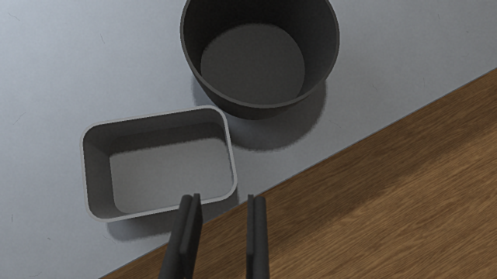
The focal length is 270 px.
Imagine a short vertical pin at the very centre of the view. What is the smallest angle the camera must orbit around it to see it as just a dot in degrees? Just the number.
11

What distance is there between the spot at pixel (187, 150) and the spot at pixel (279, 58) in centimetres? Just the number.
21.1

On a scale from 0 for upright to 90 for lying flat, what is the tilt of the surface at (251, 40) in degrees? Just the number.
90

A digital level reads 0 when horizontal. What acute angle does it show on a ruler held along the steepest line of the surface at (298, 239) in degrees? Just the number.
0

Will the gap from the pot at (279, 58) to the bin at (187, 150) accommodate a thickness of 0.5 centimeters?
yes

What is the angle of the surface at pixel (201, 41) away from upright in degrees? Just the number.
8

